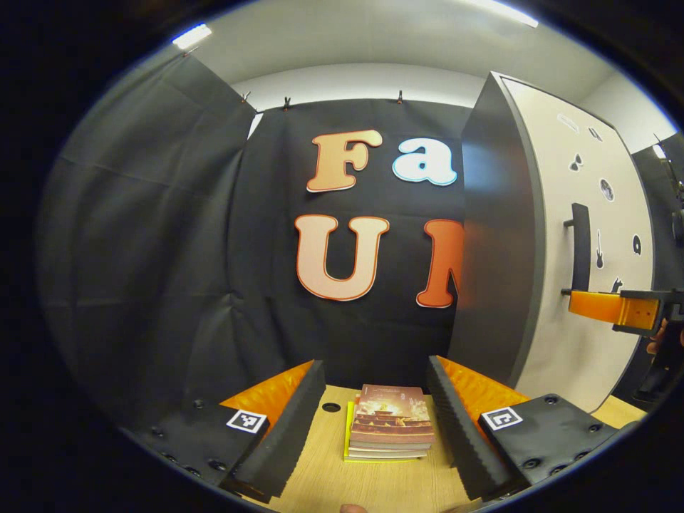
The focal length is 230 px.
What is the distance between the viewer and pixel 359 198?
0.799 metres

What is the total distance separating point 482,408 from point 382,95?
1.267 meters

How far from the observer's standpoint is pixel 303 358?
804mm

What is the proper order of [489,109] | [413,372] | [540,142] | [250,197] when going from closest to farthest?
1. [540,142]
2. [489,109]
3. [413,372]
4. [250,197]

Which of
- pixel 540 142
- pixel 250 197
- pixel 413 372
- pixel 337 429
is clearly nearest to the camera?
pixel 540 142

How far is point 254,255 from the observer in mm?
863

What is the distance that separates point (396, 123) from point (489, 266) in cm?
80.5

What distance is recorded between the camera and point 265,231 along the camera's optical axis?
0.866m

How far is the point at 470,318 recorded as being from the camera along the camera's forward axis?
17.85 inches

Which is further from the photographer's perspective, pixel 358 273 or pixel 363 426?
pixel 358 273

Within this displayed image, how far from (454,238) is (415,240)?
0.134m

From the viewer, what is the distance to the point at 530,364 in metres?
0.203

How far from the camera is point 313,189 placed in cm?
84.0

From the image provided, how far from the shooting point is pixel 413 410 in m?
0.414

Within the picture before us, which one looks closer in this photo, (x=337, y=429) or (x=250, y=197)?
(x=337, y=429)

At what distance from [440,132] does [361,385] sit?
3.979 ft

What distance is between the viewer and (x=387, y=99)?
82.4 centimetres

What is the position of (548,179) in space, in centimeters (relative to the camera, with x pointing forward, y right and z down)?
(21.2, 29.9, -13.5)

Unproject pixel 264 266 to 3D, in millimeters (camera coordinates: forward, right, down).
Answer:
(863, -307, 45)

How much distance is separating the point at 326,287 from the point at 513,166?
26.87 inches

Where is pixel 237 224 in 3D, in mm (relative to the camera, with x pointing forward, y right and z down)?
(863, -434, -147)

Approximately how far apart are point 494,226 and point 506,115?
0.866 ft

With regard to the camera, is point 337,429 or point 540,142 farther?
point 337,429
